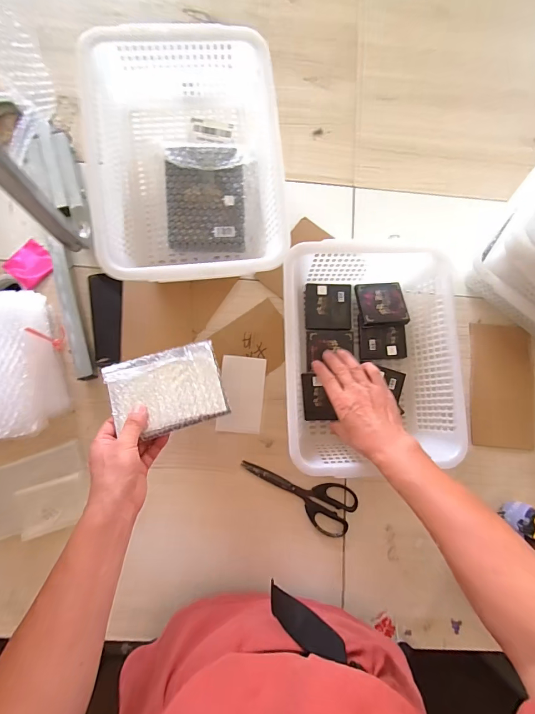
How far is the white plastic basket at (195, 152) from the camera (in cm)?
54.6
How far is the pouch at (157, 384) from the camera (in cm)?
51.7
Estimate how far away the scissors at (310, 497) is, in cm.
59.9
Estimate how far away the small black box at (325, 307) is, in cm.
63.1
